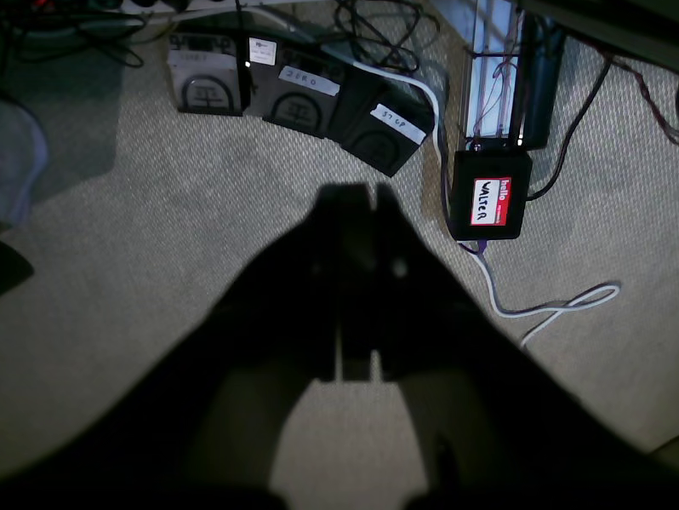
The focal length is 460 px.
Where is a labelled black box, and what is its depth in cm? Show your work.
Position in the image: (491, 195)
Edge pixels: (490, 150), (490, 238)
Size in the image = 238 - 150 = 88 px
True size: about 11.5 cm
Depth = focal length * true size / size in the image = 460 * 11.5 / 88 = 60.1 cm
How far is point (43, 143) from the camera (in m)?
0.626
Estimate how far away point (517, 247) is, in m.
0.706
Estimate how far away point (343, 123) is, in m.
0.585
